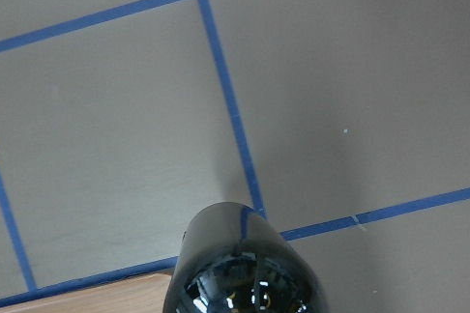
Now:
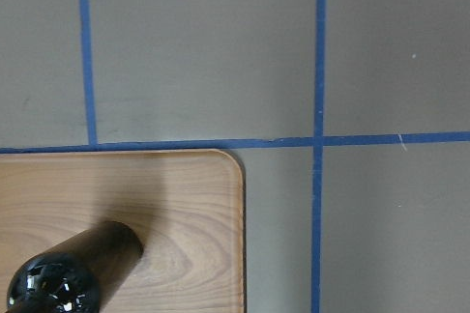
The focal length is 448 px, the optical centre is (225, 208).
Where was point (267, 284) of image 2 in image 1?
out of view
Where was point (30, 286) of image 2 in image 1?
out of view
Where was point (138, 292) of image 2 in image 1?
out of view
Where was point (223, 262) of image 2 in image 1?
out of view
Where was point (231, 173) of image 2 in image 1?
hidden
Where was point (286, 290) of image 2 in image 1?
out of view
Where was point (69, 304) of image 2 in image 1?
out of view
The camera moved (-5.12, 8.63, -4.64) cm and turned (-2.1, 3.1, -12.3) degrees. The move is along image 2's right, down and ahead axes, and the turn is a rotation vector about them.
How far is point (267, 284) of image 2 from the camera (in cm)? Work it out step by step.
Same point in image 1: out of view, so can't triangulate
Depth ≈ 51.0 cm
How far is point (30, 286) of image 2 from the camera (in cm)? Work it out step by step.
Same point in image 1: out of view, so can't triangulate
Depth ≈ 33.1 cm
